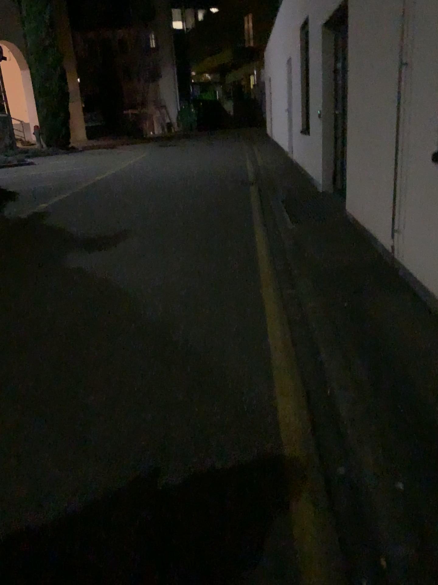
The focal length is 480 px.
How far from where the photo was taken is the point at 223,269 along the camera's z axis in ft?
13.8

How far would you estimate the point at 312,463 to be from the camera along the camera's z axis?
6.35 ft

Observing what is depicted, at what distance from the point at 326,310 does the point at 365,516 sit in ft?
5.72

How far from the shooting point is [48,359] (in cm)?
286

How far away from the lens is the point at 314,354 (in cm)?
273

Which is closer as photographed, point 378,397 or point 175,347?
point 378,397

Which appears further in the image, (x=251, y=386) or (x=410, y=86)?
(x=410, y=86)

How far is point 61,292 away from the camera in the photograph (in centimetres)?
387

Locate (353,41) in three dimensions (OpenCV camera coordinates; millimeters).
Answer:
(1179, -2127, 4199)

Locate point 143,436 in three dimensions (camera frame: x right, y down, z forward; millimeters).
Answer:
(-326, 658, 2117)

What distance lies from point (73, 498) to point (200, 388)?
0.85 meters

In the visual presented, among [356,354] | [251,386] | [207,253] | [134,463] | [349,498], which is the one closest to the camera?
[349,498]

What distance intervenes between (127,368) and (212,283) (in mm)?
1383

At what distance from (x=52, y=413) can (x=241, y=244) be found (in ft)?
9.60

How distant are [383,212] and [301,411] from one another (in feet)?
7.10

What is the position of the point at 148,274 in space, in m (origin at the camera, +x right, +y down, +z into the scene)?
(-0.61, -0.10, 4.20)

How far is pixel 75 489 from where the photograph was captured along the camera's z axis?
1.84m

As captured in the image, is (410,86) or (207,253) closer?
(410,86)

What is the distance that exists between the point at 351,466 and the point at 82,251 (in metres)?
3.72

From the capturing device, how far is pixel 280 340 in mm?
2922

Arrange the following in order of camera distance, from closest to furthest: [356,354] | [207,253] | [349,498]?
[349,498] < [356,354] < [207,253]

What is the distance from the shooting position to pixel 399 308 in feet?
10.2

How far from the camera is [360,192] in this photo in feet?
15.0
